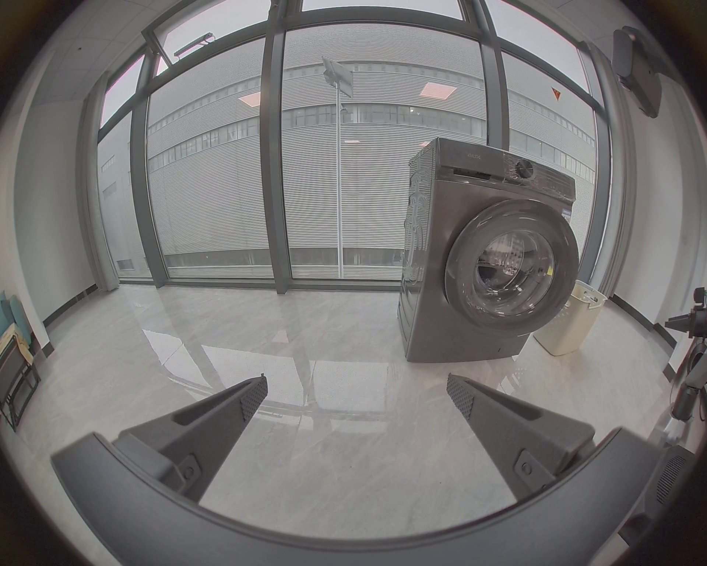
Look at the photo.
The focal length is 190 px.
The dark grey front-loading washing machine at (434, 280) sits five hundred ninety-three millimetres from the camera.
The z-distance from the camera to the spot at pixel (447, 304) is six hundred twenty-five millimetres.
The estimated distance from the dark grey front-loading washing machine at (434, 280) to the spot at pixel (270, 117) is one thousand two hundred seventy-five millimetres.
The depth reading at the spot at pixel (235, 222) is one thousand two hundred seventy-eight millimetres.
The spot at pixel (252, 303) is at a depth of one thousand two hundred twenty-three millimetres.
